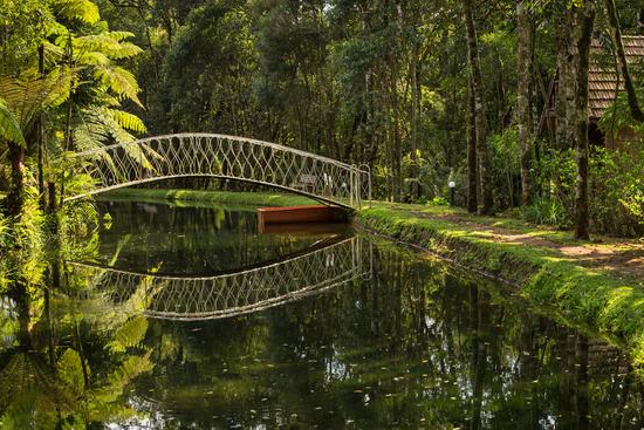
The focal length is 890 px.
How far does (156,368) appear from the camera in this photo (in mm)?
10537

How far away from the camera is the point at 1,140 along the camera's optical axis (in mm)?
24175

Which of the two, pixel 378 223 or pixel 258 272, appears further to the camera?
pixel 378 223

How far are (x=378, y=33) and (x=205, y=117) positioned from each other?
2075cm

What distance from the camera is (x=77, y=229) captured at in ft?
87.0

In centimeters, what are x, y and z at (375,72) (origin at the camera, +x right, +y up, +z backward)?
(196, 515, -3280)

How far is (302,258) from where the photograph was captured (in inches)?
868

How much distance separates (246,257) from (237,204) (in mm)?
19757

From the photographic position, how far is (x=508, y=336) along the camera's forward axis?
11.3m

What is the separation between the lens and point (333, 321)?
13342 mm

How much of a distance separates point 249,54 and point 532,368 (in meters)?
37.1

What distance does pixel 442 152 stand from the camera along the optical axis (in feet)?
109

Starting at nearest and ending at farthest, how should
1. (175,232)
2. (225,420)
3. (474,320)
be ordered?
(225,420) < (474,320) < (175,232)

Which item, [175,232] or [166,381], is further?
[175,232]

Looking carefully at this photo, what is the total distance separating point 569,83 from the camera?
21.7 m

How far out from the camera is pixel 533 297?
13.2m

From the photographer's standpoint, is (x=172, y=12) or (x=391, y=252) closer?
(x=391, y=252)

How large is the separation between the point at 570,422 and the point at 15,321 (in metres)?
8.41

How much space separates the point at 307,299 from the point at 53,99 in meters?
10.3

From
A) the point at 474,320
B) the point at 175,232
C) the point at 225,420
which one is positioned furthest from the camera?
the point at 175,232

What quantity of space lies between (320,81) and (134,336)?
2912 centimetres

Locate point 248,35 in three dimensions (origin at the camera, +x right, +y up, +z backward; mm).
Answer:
(-3352, 8382, -43547)

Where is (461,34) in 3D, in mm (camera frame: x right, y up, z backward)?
(4351, 5577, -27839)
